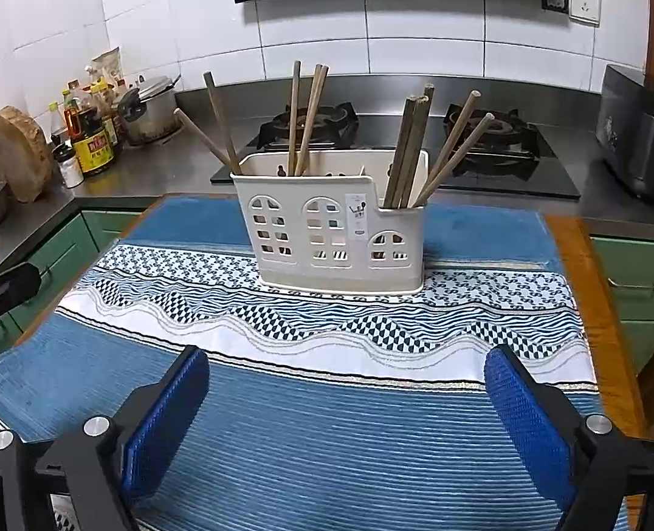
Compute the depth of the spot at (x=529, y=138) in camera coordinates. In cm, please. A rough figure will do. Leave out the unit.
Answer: 69
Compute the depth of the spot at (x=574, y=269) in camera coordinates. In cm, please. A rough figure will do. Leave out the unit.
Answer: 41
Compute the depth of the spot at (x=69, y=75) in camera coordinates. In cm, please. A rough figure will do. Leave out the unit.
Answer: 95
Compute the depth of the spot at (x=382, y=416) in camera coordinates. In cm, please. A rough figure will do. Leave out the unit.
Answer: 30
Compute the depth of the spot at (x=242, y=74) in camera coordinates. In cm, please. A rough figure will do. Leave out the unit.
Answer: 107
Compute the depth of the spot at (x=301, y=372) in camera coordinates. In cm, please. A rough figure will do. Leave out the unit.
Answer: 34
